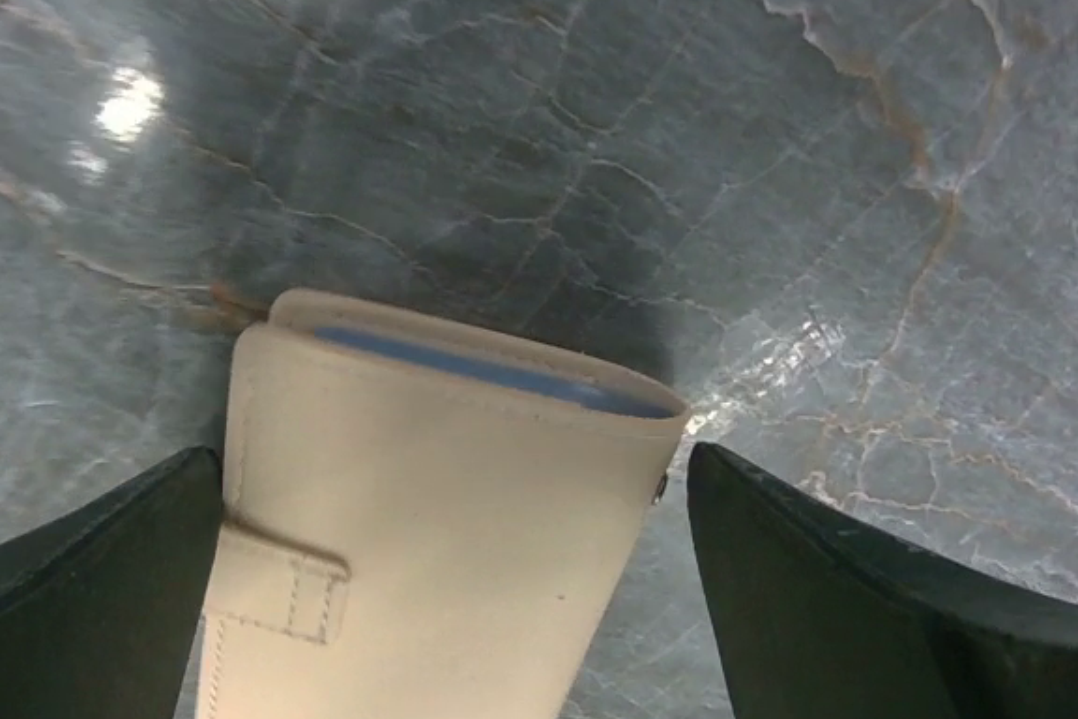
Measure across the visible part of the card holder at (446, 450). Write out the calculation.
Real size: about 7.2 cm
Opposite edges: (226, 515), (604, 610)
Size in pixels = sqrt((604 - 226)^2 + (610 - 515)^2) = 390 px
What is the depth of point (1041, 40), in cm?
12.6
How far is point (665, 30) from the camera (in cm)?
12.2
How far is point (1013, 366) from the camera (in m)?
0.16
